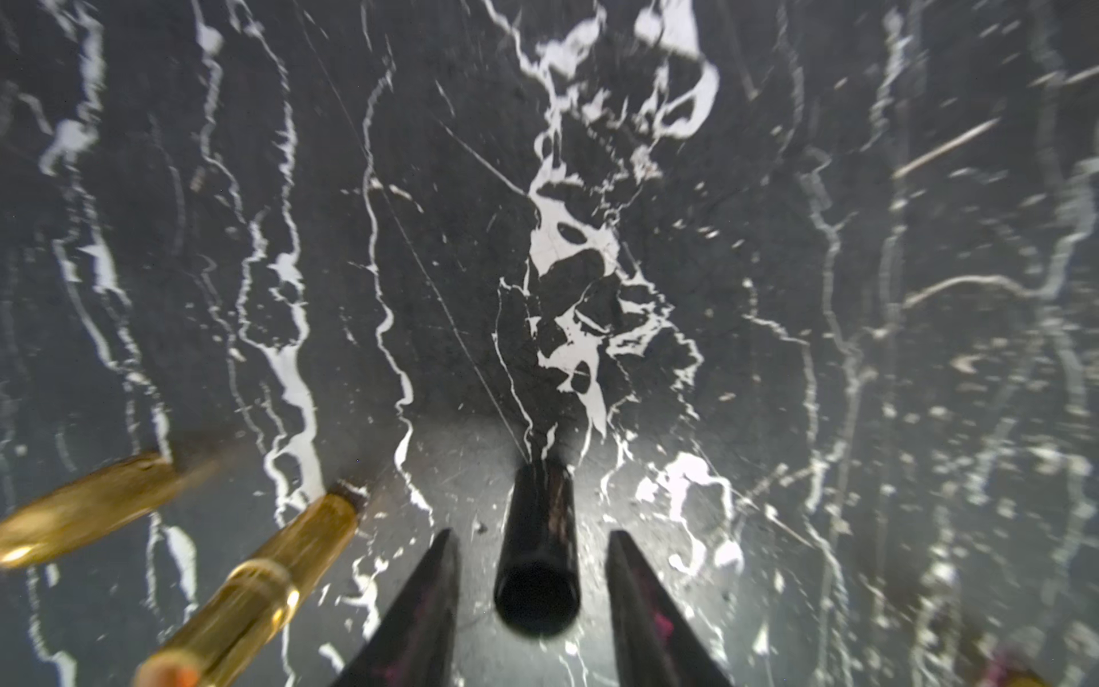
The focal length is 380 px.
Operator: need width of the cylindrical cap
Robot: 1.9 centimetres or so.
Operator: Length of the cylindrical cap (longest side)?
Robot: 4.9 centimetres, roughly.
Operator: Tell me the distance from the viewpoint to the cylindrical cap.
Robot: I'd estimate 8.8 centimetres.
